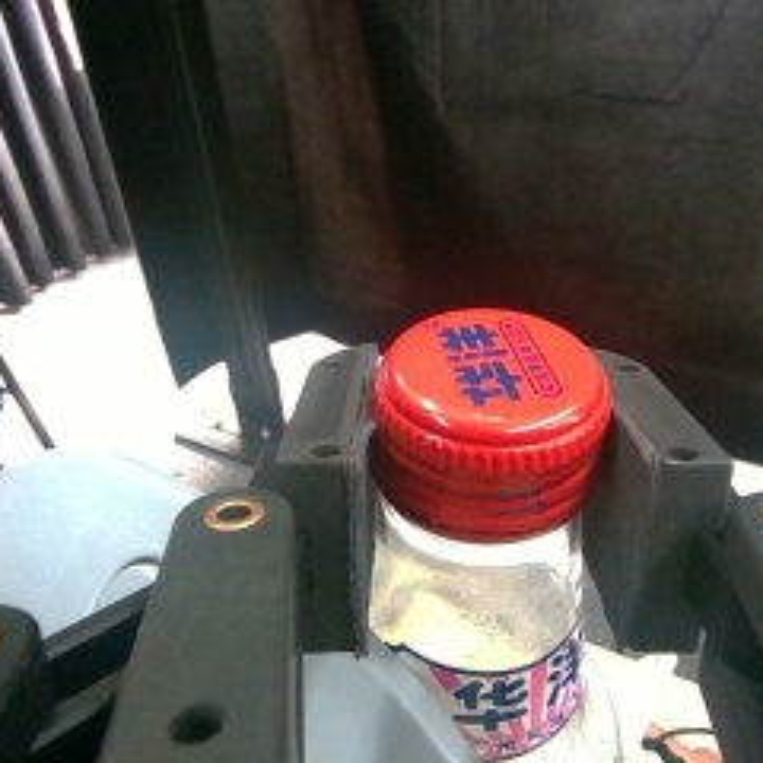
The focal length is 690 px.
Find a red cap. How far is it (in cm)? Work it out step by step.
Pixel: (491, 405)
Endpoints: (379, 424), (605, 424)
Span in the image = 605 - 379 = 226 px
True span ≈ 2.8 cm
Distance from the camera = focal length · true span / span in the image = 690 · 2.8 / 226 = 8.5 cm
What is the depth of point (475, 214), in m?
1.23
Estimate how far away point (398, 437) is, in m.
0.09
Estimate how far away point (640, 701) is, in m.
0.49
